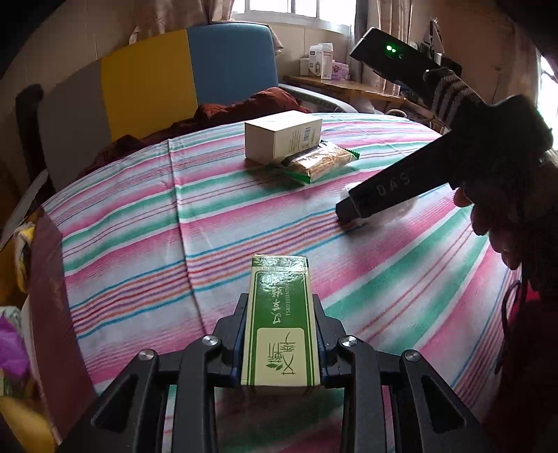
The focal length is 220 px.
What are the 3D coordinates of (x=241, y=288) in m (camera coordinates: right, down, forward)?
(-0.024, 0.030, 0.138)

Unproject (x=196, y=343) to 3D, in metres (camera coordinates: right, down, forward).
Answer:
(-0.031, 0.038, 0.072)

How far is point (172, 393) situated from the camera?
0.088m

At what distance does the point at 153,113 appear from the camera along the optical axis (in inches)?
24.46

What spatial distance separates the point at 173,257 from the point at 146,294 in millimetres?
37

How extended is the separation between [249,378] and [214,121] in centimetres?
61.3

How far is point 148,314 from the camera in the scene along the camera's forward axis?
120 millimetres

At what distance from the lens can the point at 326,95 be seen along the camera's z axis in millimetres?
799

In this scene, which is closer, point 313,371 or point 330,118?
point 313,371

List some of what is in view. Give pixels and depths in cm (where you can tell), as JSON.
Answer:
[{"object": "wooden shelf", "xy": [334, 85], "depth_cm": 74.8}, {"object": "dark red strip", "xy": [53, 296]}, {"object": "striped cloth", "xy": [140, 244], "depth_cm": 16.1}, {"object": "bag", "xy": [401, 208]}]

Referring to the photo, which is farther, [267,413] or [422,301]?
[422,301]

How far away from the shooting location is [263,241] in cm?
16.7

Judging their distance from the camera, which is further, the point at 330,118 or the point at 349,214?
the point at 330,118

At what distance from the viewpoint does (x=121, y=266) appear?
14.4 cm

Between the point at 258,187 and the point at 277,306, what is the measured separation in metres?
0.152

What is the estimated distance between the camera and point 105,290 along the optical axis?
0.419ft

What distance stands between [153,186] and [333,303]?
0.763 ft

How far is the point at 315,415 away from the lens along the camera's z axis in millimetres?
84
